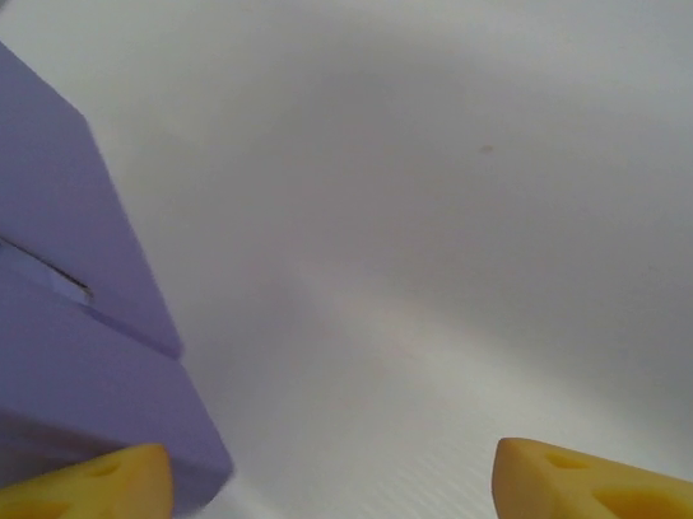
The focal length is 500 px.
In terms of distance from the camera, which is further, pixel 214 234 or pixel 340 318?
pixel 214 234

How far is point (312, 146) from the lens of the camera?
0.311 meters

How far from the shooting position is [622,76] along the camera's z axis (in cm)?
25.6

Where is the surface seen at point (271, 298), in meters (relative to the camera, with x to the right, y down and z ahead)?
(-0.042, 0.022, 0.280)

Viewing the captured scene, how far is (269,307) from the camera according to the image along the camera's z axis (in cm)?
27.9

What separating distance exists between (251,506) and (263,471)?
17mm

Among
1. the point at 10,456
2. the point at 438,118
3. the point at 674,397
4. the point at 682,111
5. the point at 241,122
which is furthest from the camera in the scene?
the point at 241,122

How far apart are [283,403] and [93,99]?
12.82 inches

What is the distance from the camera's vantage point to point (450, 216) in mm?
260

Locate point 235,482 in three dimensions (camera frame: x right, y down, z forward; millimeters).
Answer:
(-57, 114, 247)

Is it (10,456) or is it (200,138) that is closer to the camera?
(10,456)

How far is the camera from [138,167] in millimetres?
365

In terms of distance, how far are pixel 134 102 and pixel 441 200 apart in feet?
0.898

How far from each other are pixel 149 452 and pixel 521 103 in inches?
10.00

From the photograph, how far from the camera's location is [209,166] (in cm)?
33.9

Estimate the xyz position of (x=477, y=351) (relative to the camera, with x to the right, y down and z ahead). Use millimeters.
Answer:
(60, 43, 230)

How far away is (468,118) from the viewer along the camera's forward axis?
27.9cm

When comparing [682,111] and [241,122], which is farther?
[241,122]

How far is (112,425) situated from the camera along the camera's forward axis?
0.089 metres

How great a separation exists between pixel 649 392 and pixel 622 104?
5.46 inches

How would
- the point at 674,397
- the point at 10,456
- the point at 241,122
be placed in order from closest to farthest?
the point at 10,456 → the point at 674,397 → the point at 241,122

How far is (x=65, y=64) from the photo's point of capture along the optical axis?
0.459 meters

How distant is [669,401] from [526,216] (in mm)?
99
